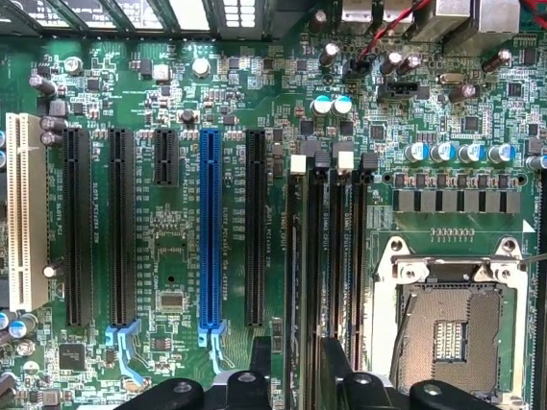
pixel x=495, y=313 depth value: 187mm
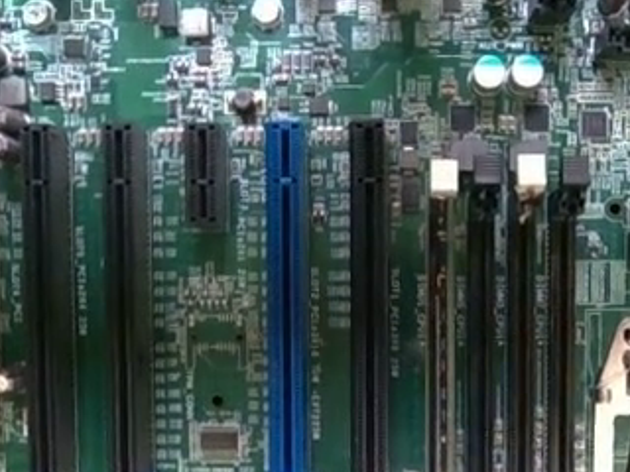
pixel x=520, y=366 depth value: 193mm
